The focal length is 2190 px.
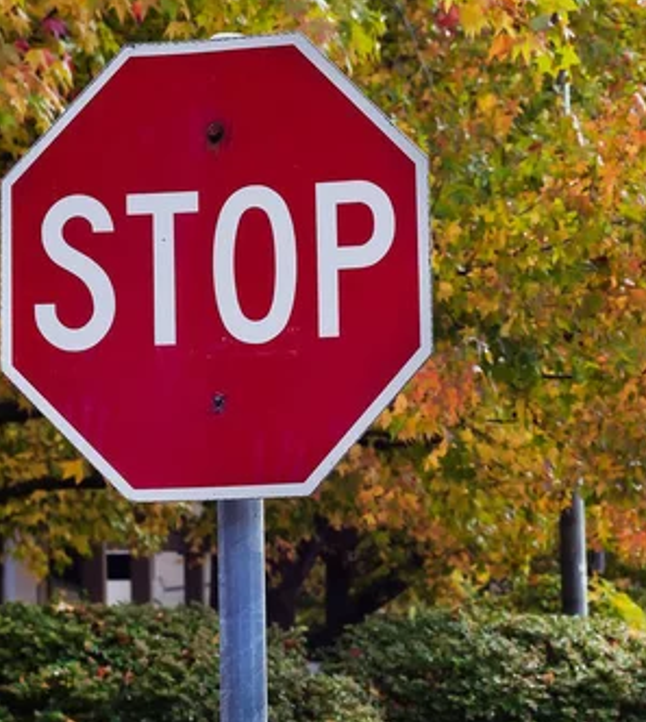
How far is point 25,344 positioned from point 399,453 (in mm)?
11849

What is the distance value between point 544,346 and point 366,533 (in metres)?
13.3

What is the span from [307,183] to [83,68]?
34.0 ft

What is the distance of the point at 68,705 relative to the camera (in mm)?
9961

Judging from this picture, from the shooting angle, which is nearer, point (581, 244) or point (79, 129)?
point (79, 129)

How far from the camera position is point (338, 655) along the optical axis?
41.0 ft

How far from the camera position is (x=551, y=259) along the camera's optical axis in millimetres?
12895

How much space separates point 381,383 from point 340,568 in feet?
92.6

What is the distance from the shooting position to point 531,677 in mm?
12430

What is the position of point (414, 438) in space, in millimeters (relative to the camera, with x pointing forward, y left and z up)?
(13750, -572, -484)

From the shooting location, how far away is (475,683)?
1220 cm

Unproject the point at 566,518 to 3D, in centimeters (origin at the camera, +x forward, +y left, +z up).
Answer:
(1675, -185, -120)

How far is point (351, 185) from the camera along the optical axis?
330 cm

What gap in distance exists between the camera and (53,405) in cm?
332

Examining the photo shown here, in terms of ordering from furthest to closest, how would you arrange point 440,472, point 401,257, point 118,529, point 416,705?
point 118,529 → point 440,472 → point 416,705 → point 401,257

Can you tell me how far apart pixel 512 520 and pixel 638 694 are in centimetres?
295

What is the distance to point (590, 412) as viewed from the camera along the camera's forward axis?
14417mm

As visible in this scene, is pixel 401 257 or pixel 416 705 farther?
pixel 416 705

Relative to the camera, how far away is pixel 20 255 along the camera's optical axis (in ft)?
11.1

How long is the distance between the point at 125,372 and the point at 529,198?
9.74m

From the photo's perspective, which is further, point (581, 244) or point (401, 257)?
point (581, 244)

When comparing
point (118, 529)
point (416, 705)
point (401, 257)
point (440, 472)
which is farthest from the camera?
point (118, 529)

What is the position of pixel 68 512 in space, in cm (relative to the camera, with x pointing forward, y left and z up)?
(1931, 225, -134)
